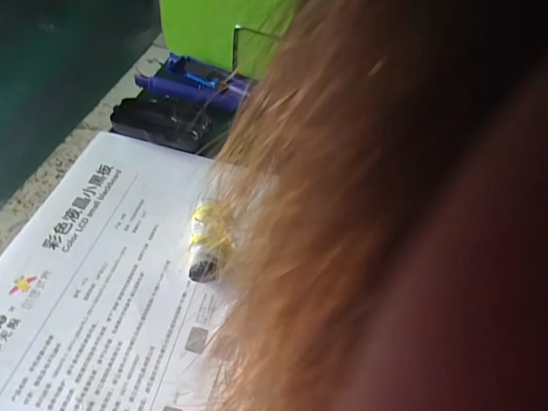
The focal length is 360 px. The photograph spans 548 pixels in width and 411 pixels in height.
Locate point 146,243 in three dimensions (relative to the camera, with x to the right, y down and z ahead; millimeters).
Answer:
(-122, 36, 339)

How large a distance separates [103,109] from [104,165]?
0.104 m

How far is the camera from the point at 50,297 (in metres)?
0.293

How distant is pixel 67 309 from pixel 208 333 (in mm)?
115

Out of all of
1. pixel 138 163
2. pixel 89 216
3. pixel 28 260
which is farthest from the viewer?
pixel 138 163

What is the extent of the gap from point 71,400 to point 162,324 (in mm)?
77

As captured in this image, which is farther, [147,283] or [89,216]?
[89,216]

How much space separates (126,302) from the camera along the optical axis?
30.1 centimetres

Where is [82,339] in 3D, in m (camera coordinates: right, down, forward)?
(-0.149, 0.104, 0.278)

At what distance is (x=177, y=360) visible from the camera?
27.8 centimetres

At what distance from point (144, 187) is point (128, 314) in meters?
0.138

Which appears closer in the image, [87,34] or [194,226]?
[194,226]

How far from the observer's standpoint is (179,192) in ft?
1.251

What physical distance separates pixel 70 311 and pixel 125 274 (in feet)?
0.163

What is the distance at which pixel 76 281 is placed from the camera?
0.304m

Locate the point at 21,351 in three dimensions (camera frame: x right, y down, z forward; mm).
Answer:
(-189, 108, 266)

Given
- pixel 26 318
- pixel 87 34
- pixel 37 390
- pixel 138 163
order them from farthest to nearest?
pixel 87 34, pixel 138 163, pixel 26 318, pixel 37 390

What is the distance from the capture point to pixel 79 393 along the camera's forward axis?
256 millimetres

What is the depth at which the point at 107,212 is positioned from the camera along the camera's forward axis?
1.163ft

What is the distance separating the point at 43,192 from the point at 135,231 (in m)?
0.108

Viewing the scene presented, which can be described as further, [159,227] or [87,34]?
[87,34]

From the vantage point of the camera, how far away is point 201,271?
304 mm

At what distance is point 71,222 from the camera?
1.115 feet
